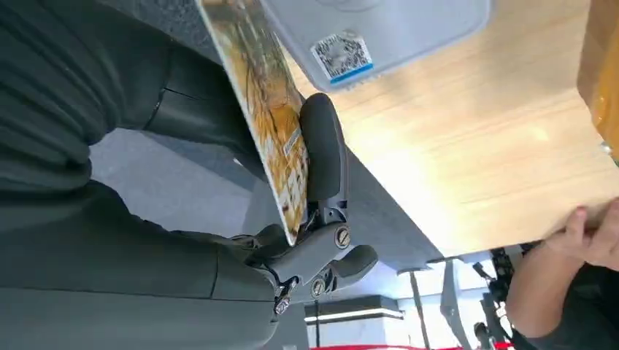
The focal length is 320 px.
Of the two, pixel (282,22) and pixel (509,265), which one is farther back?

pixel (509,265)

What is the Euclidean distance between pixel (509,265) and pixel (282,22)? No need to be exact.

approx. 80 inches

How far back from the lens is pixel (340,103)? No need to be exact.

approx. 9 inches

